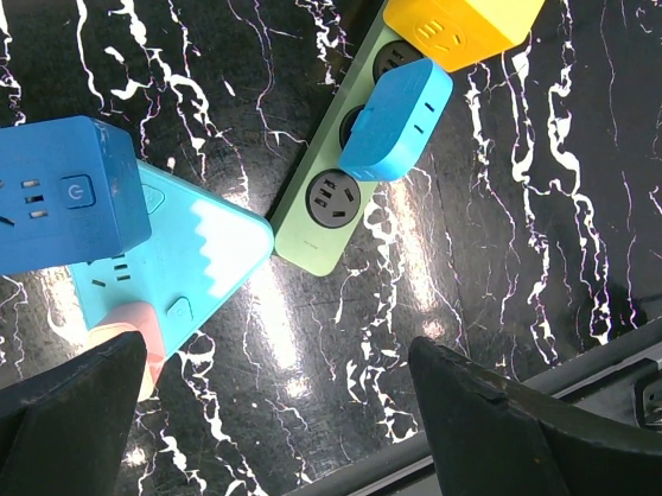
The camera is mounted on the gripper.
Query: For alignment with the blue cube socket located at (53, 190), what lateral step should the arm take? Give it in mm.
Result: left: 94 millimetres
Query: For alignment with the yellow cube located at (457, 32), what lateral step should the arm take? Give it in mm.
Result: right: 95 millimetres
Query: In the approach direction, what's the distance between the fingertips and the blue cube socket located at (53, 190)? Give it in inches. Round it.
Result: 3 inches
